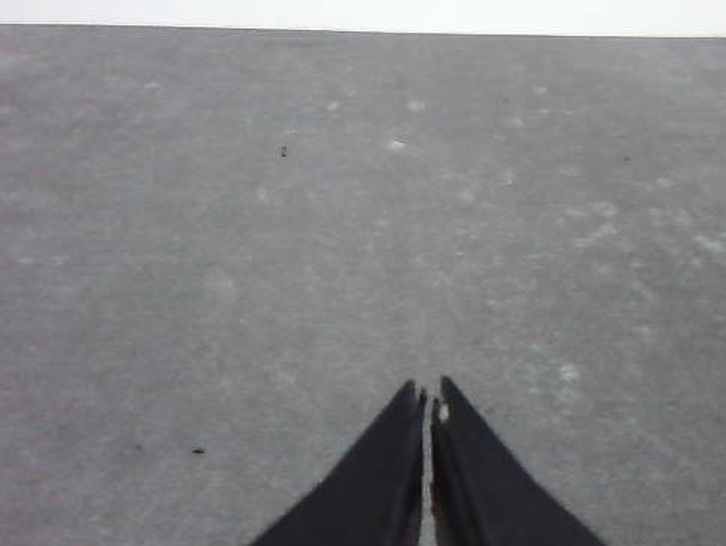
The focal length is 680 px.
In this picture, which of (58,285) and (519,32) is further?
(519,32)

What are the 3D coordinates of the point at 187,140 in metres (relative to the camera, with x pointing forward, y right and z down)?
(0.477, -0.120, -0.091)

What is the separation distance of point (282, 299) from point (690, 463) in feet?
0.626

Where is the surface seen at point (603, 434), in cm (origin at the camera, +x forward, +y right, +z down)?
(26.0, 9.3, 6.3)

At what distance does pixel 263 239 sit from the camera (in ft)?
1.230

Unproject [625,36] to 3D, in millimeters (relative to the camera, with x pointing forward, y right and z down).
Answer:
(683, 276, -249)

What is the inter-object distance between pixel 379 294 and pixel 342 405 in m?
0.074

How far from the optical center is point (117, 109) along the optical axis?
519 millimetres

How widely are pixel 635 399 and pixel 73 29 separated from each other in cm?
64.3

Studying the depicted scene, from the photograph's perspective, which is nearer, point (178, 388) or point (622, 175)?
point (178, 388)

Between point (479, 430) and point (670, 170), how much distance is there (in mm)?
398

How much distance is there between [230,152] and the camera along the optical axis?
461mm

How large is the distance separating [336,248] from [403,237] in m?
0.038

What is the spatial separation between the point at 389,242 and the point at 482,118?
190 millimetres

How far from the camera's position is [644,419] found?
0.265 m

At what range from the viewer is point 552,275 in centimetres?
34.6

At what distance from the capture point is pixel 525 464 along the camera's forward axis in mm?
250

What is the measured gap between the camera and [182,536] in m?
0.232

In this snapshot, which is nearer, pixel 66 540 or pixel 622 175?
pixel 66 540

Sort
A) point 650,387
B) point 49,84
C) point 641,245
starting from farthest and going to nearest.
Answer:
point 49,84 > point 641,245 > point 650,387

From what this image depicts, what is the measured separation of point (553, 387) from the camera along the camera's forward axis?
0.282 metres

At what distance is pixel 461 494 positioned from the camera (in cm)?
8.6

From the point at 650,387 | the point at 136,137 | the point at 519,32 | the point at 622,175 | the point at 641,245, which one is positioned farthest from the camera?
the point at 519,32
